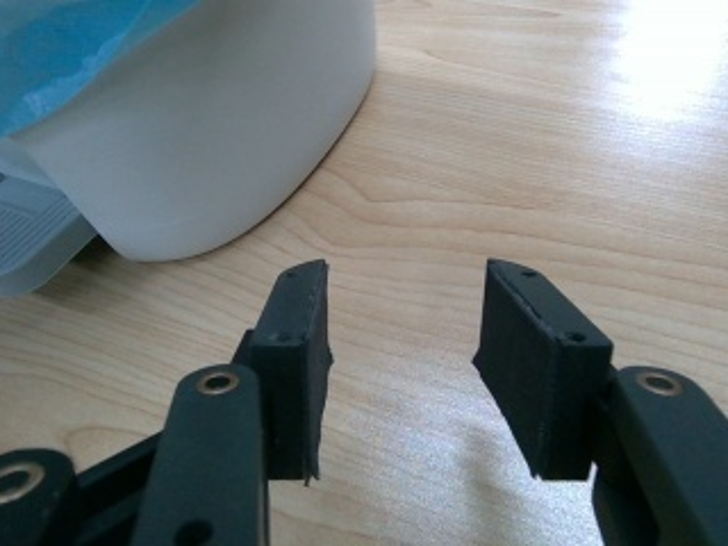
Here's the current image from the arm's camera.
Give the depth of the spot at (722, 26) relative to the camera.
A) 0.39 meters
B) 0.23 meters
B
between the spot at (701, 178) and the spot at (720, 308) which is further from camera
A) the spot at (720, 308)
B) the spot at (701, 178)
B
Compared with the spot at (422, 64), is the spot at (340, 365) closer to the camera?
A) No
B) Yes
B
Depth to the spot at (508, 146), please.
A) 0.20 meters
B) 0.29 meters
A
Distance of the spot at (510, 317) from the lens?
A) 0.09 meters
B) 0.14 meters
A
